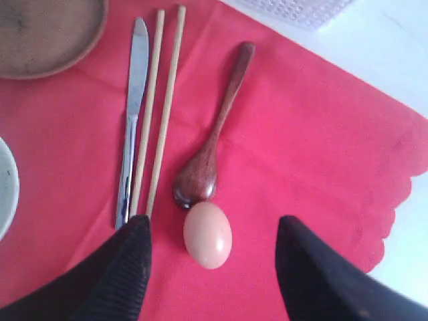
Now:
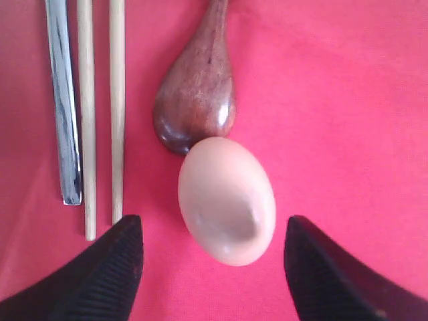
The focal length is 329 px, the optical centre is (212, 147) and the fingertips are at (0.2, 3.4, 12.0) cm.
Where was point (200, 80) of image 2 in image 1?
[201, 172]
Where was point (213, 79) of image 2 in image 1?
[208, 173]
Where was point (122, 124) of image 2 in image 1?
[156, 188]
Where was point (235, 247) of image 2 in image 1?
[210, 258]
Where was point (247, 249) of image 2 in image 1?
[216, 259]
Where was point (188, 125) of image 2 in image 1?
[192, 194]
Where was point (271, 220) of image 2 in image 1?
[229, 246]
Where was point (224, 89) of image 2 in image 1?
[212, 178]
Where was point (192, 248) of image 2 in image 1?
[182, 260]
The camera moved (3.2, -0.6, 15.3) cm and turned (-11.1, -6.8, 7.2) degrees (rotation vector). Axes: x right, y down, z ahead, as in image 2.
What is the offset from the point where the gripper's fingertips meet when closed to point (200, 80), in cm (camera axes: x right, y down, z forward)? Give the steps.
Match in image 1: (201, 172)
Lens distortion: small
Corrected for the turn = (201, 172) rotated by (11.1, 6.8, -7.2) degrees = (239, 107)
Shift in x = 239 - 200 = 39 px
Pixels from centre = 239 - 212 = 27 px
Depth = (focal length * move right - pixels from centre * move ahead) / shift = (329 * 3.2 - 27 * 15.3) / 39 = (1052.8 - 413.1) / 39 = 639.7 / 39 = 16.4 cm
Right of the camera = (x - centre x) * depth / focal length = (200 - 212) * 16.4 / 329 = -0.6 cm
Down from the camera = (y - centre y) * depth / focal length = (80 - 147) * 16.4 / 329 = -3.3 cm
Offset = (right, down, depth) - fingertips = (-0.6, -3.3, 16.4) - (0.2, 3.4, 12.0) = (-0.8, -6.7, 4.4) cm
Would the fingertips close on that exact spot? no
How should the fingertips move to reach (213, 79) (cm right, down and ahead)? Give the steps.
Match in image 1: (208, 173)
Lens distortion: small
Corrected for the turn = (208, 173) rotated by (11.1, 6.8, -7.2) degrees = (247, 107)
Shift in x = 247 - 213 = 34 px
Pixels from centre = 247 - 212 = 35 px
Depth = (focal length * move right - pixels from centre * move ahead) / shift = (329 * 3.2 - 35 * 15.3) / 34 = (1052.8 - 535.5) / 34 = 517.3 / 34 = 15.2 cm
Right of the camera = (x - centre x) * depth / focal length = (213 - 212) * 15.2 / 329 = 0.0 cm
Down from the camera = (y - centre y) * depth / focal length = (79 - 147) * 15.2 / 329 = -3.1 cm
Offset = (right, down, depth) - fingertips = (0.0, -3.1, 15.2) - (0.2, 3.4, 12.0) = (-0.2, -6.5, 3.2) cm
Would the fingertips close on that exact spot? no
